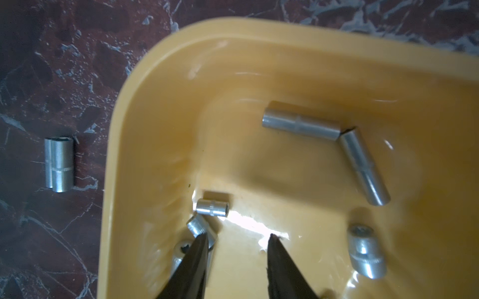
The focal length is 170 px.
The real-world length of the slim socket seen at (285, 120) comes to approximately 4.6 cm.
